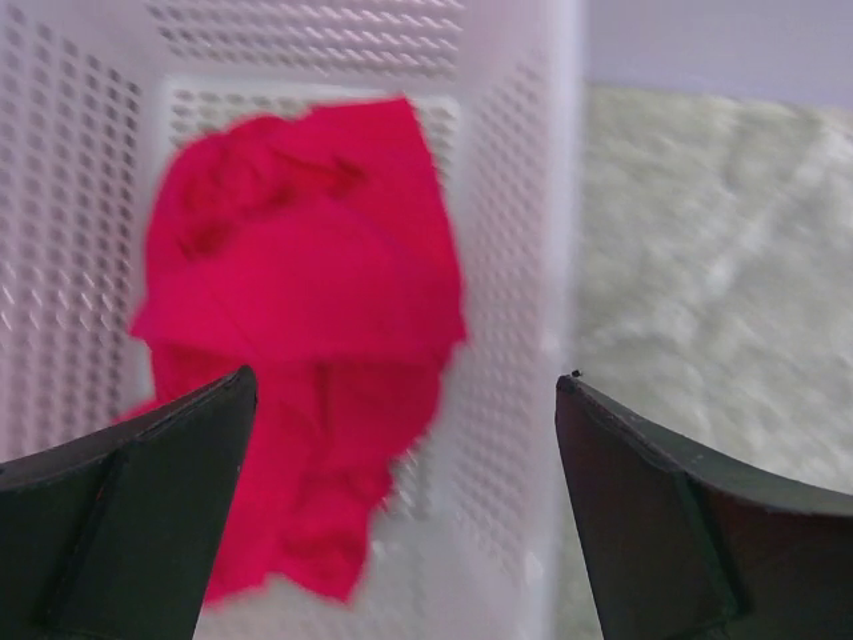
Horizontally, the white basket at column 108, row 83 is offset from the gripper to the left.
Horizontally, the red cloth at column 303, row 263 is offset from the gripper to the left.
